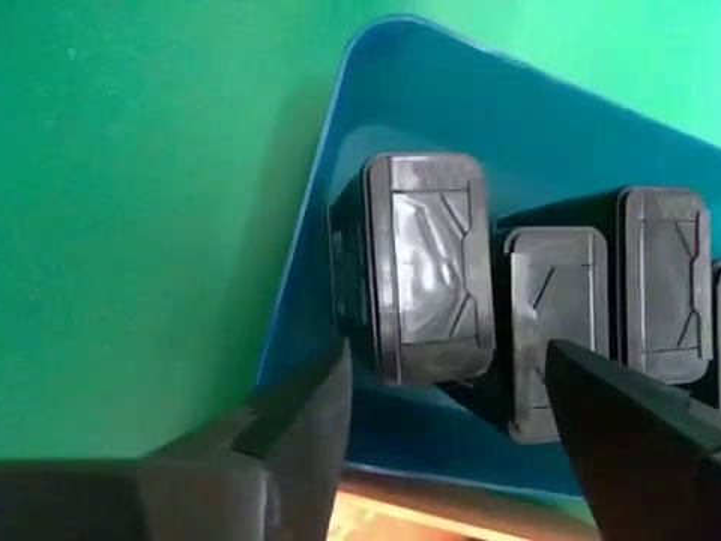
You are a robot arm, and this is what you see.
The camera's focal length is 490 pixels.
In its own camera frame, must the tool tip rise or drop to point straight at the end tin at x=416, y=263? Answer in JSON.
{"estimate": "up"}
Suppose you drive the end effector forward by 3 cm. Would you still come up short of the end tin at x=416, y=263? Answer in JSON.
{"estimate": false}
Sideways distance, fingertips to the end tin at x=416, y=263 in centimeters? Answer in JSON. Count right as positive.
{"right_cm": -0.8}
